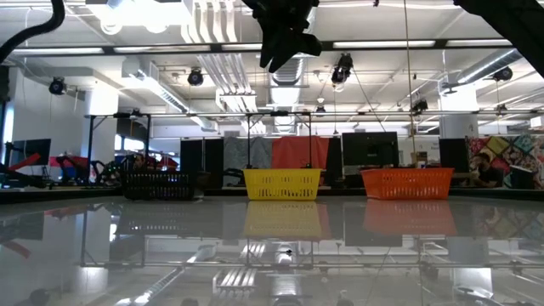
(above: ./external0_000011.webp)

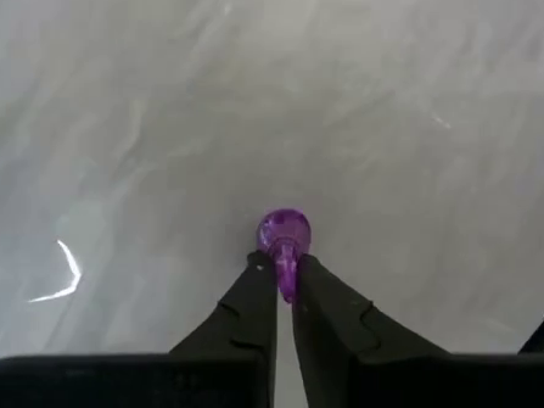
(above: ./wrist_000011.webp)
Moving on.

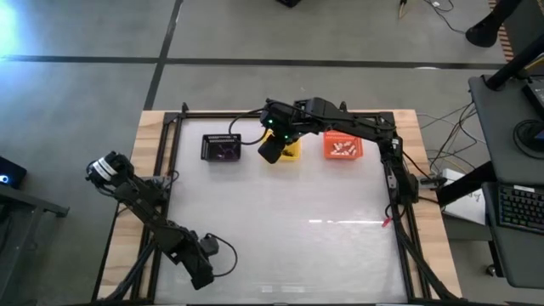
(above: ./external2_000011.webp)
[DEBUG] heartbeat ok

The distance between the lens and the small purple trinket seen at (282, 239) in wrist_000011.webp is 0.108 meters.
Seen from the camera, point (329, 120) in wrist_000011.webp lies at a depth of 0.104 meters.
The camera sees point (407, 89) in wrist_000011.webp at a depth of 0.107 meters.
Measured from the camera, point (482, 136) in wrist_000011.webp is 0.121 meters away.
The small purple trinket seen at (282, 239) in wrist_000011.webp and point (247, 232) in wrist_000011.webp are 0.010 meters apart.
